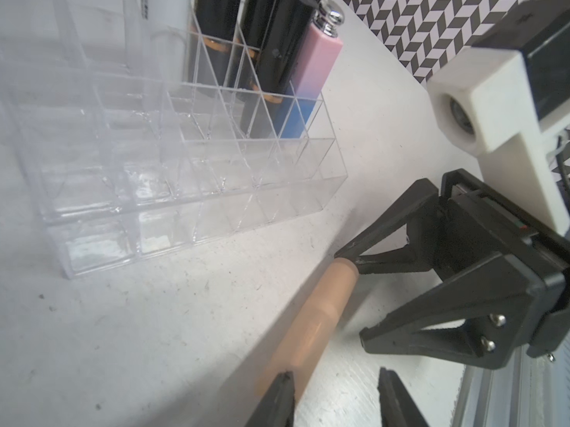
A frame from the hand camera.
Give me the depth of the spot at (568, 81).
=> 0.083 m
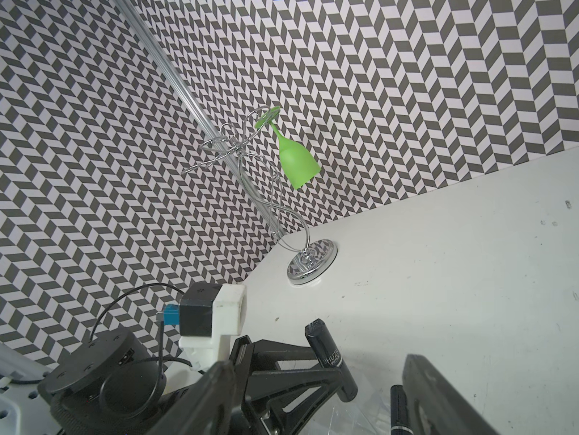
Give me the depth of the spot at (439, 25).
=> 0.420 m
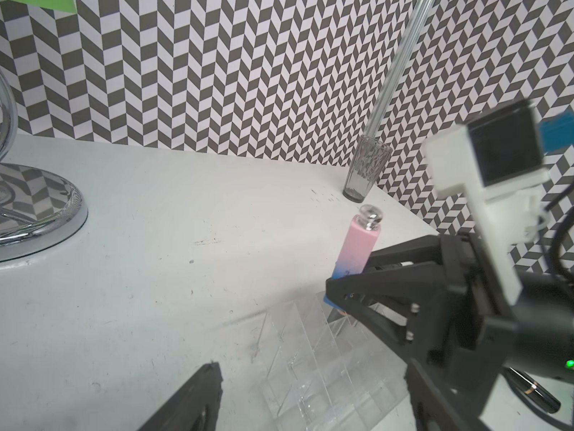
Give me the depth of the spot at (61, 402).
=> 0.171 m
